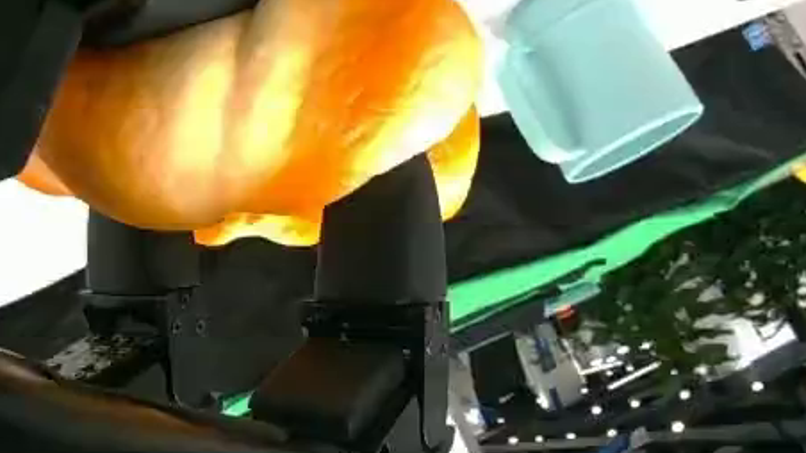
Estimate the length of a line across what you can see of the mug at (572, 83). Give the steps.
Physical size ≈ 8.3 cm
Edges: (516, 120), (653, 31)
Size in pixels = √((653 - 516)² + (120 - 31)²) = 163 px
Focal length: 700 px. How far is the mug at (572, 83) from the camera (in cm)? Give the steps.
Distance = focal length × physical size / size in pixels = 700 × 8.3 / 163 = 35.6 cm
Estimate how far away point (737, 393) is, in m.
4.860
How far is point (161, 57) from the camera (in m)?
0.087
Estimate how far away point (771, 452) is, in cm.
475.9
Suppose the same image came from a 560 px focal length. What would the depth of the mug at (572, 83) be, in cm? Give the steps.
Distance = focal length × physical size / size in pixels = 560 × 8.3 / 163 = 28.5 cm
